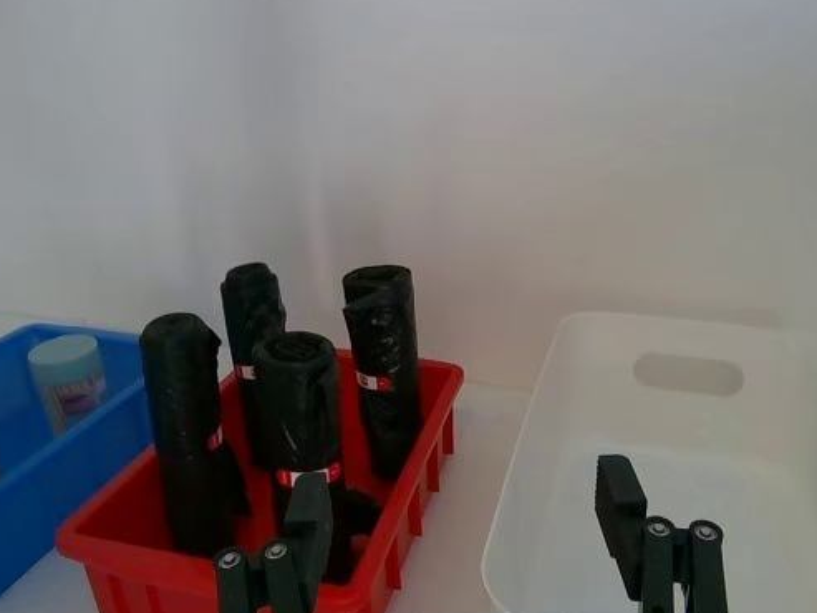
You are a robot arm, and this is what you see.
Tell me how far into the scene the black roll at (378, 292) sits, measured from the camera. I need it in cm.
Roughly 42.5 cm
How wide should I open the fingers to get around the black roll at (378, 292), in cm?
Roughly 4.0 cm
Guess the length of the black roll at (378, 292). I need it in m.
Roughly 0.158 m
